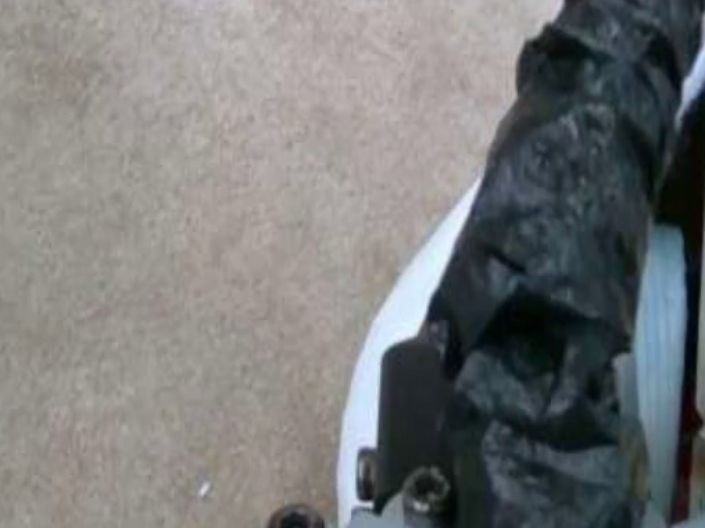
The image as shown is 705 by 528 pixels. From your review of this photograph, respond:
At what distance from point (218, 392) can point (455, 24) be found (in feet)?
1.226

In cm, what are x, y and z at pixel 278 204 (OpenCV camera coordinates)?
(-5.5, -3.3, 52.8)

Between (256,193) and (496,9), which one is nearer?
(256,193)

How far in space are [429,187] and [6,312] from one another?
0.320 metres

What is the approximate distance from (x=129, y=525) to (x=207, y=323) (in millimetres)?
113

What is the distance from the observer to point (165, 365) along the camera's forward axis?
0.455 metres

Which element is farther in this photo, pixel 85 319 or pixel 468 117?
pixel 468 117

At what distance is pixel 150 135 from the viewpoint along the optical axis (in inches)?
20.56

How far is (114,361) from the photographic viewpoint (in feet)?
1.467

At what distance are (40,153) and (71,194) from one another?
31mm

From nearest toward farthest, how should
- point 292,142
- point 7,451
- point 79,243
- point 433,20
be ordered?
1. point 7,451
2. point 79,243
3. point 292,142
4. point 433,20

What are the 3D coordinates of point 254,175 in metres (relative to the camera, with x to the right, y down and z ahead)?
(-0.073, -0.050, 0.533)

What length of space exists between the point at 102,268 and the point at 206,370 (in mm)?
86

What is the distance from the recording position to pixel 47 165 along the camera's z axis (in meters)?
0.489

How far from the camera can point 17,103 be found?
502 millimetres

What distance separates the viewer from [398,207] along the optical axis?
56.0 centimetres

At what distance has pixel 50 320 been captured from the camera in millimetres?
448

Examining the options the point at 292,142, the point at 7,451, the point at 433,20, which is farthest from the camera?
the point at 433,20

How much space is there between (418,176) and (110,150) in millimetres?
239

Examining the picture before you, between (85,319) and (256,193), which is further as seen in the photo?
(256,193)

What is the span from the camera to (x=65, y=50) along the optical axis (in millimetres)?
531

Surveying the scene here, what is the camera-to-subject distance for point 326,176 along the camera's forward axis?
552 millimetres

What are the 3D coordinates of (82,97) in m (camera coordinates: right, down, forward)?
(-0.193, -0.089, 0.519)
